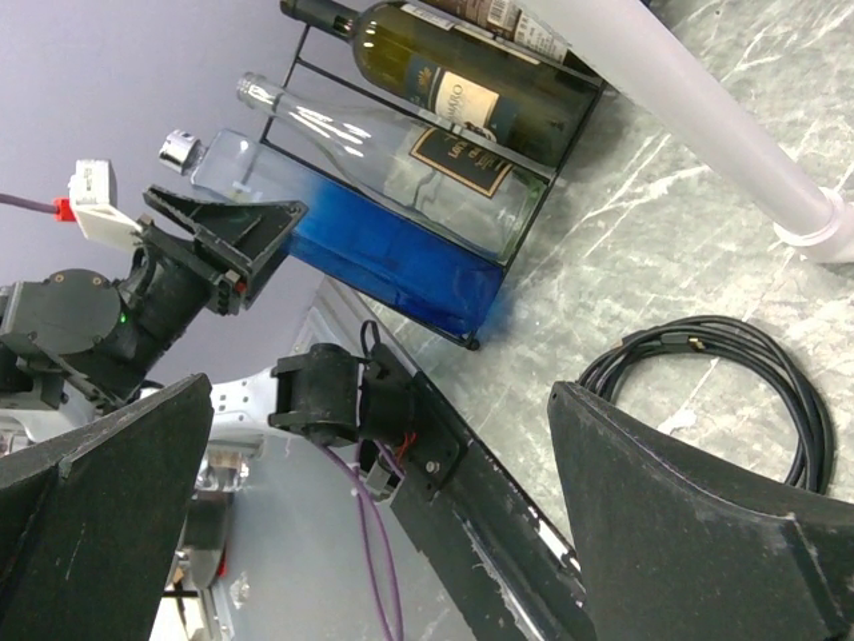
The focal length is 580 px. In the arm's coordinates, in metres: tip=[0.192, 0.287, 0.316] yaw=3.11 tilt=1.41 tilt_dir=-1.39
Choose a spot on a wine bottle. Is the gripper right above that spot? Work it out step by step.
Wine bottle: at (419, 170)
Where the gripper would land: (830, 493)
Gap right in the picture ≈ -0.194 m
Gap up in the picture ≈ 0.282 m
Picture right, in the arm's axes = (cos(yaw), sin(yaw)) = (cos(3.11), sin(3.11)) = (-1.000, 0.032)
Picture up, in the arm's axes = (-sin(yaw), cos(yaw)) = (-0.032, -1.000)
Move = gap right * picture right + gap up * picture up = -0.194 * (-1.000, 0.032) + 0.282 * (-0.032, -1.000) = (0.185, -0.288) m
Goal = tip + move = (0.192, 0.287) + (0.185, -0.288) = (0.377, -0.001) m
Distance to move = sqrt(0.185^2 + (-0.288)^2) = 0.342 m
Lined up (within 0.02 m)? 0.342 >= 0.02, so no
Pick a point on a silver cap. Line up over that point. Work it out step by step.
Silver cap: at (183, 147)
Where the gripper would land: (830, 493)
Gap right in the picture ≈ -0.311 m
Gap up in the picture ≈ 0.298 m
Picture right, in the arm's axes = (cos(yaw), sin(yaw)) = (cos(3.11), sin(3.11)) = (-1.000, 0.032)
Picture up, in the arm's axes = (-sin(yaw), cos(yaw)) = (-0.032, -1.000)
Move = gap right * picture right + gap up * picture up = -0.311 * (-1.000, 0.032) + 0.298 * (-0.032, -1.000) = (0.301, -0.308) m
Goal = tip + move = (0.192, 0.287) + (0.301, -0.308) = (0.493, -0.021) m
Distance to move = sqrt(0.301^2 + (-0.308)^2) = 0.431 m
Lined up before moving (within 0.02 m)? 0.431 >= 0.02, so no
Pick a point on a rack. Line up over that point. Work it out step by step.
Rack: at (549, 172)
Where the gripper would land: (830, 493)
Gap right in the picture ≈ -0.132 m
Gap up in the picture ≈ 0.287 m
Picture right, in the arm's axes = (cos(yaw), sin(yaw)) = (cos(3.11), sin(3.11)) = (-1.000, 0.032)
Picture up, in the arm's axes = (-sin(yaw), cos(yaw)) = (-0.032, -1.000)
Move = gap right * picture right + gap up * picture up = -0.132 * (-1.000, 0.032) + 0.287 * (-0.032, -1.000) = (0.123, -0.291) m
Goal = tip + move = (0.192, 0.287) + (0.123, -0.291) = (0.315, -0.004) m
Distance to move = sqrt(0.123^2 + (-0.291)^2) = 0.316 m
Lined up before moving (within 0.02 m)? 0.316 >= 0.02, so no
